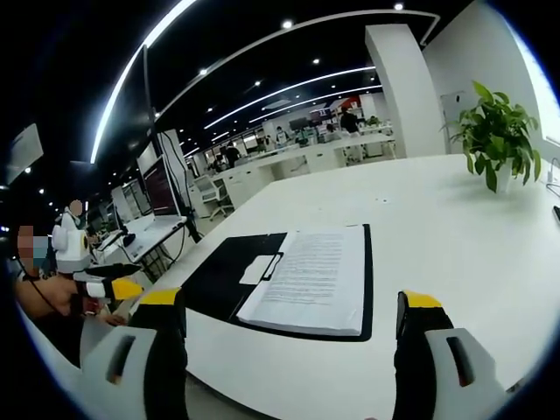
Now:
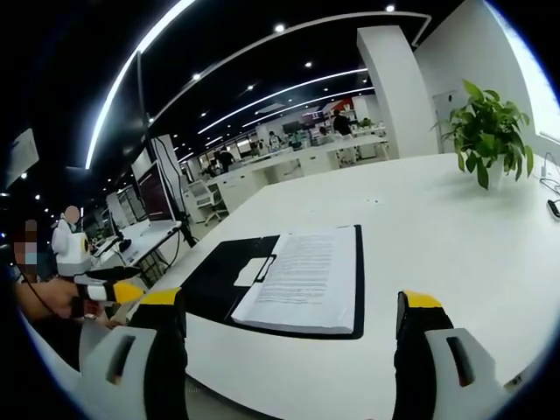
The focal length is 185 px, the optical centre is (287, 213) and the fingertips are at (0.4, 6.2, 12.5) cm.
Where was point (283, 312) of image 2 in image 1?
[290, 313]
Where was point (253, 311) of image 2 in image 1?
[259, 311]
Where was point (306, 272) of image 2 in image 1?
[314, 271]
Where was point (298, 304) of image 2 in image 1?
[306, 304]
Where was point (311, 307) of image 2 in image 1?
[318, 308]
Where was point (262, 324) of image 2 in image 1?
[267, 324]
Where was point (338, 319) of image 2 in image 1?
[347, 320]
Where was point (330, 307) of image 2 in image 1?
[338, 308]
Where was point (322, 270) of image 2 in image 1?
[330, 270]
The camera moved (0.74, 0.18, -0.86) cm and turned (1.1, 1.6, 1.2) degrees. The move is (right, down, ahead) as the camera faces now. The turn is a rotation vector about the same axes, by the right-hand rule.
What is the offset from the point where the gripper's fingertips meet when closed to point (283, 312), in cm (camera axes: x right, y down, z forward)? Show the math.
Match in image 1: (290, 313)
Lens distortion: small
Without the rotation = (290, 313) rotated by (-1.1, -1.6, -1.2) degrees = (287, 318)
Disparity in y = 318 - 312 = 6 px, too small to triangulate
Depth by eye ~ 28.1 cm
Right of the camera ~ -0.6 cm
Down from the camera ~ 16.7 cm
Offset = (right, down, depth) - fingertips = (-0.6, 16.7, 28.1) - (0.4, 6.2, 12.5) = (-1.0, 10.5, 15.6) cm
Between the fingers? no
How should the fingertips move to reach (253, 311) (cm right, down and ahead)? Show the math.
Match in image 1: (259, 311)
Lens distortion: too large to triangulate
Depth by eye ~ 30.0 cm
Right of the camera ~ -6.2 cm
Down from the camera ~ 17.9 cm
Offset = (right, down, depth) - fingertips = (-6.2, 17.9, 30.0) - (0.4, 6.2, 12.5) = (-6.6, 11.7, 17.5) cm
Between the fingers? no
